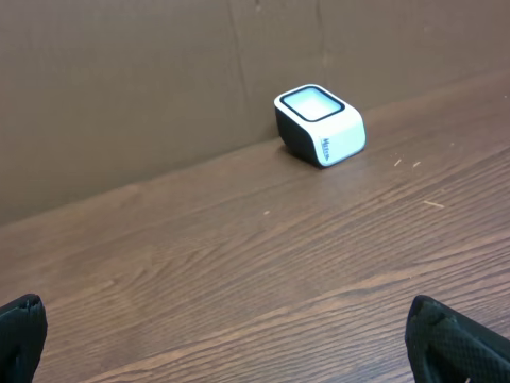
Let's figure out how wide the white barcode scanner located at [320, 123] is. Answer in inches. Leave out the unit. 4.3
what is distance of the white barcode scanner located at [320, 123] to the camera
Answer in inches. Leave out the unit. 19.1
